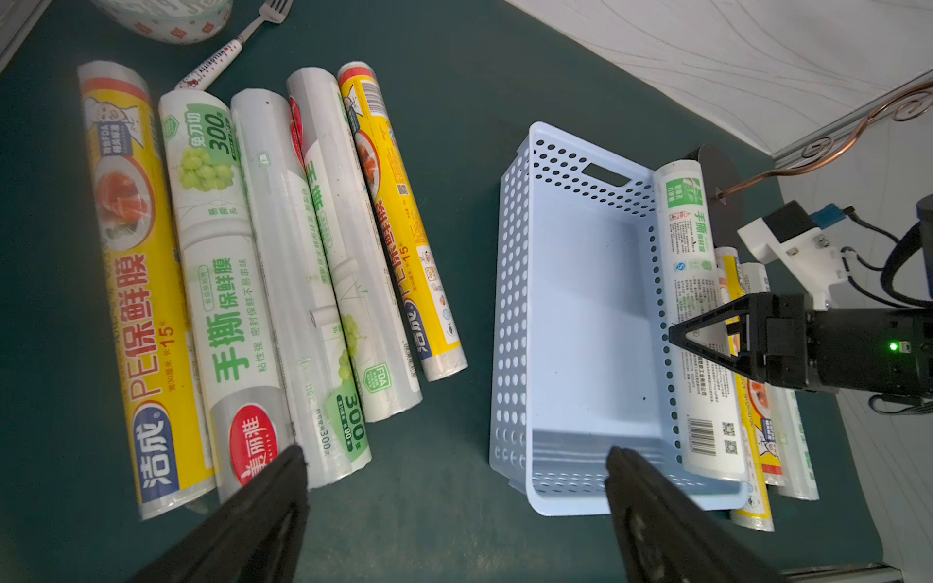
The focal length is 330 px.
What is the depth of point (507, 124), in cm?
43.8
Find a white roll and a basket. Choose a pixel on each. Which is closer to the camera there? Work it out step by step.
White roll: at (328, 426), depth ≈ 22.6 cm
Basket: at (584, 393), depth ≈ 37.0 cm
Comparison: 22.6 < 37.0
Closer: white roll
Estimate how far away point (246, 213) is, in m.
0.253
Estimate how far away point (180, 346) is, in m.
0.219
